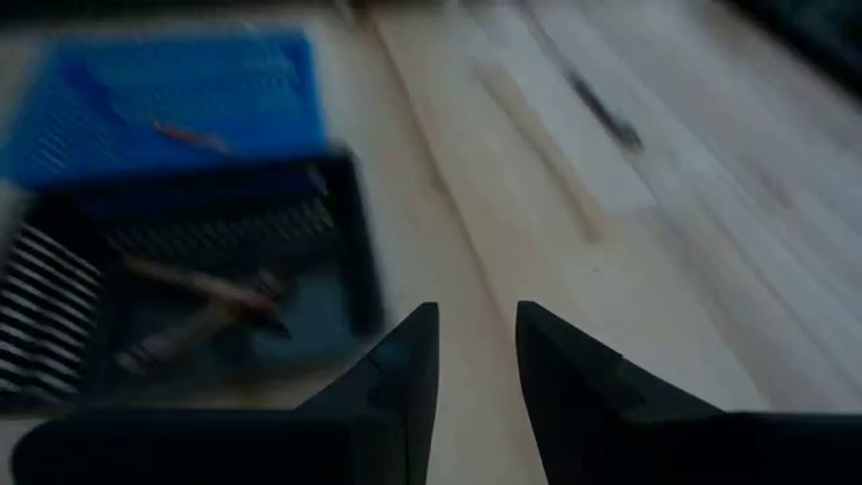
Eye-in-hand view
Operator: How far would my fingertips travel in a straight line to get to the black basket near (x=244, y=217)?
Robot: 17.7 cm
